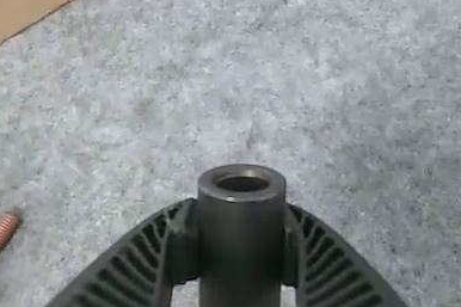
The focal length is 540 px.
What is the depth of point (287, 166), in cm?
25.2
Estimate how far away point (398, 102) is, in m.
0.26
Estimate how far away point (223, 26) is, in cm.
29.6
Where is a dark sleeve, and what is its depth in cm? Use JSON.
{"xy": [240, 253], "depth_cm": 12.0}
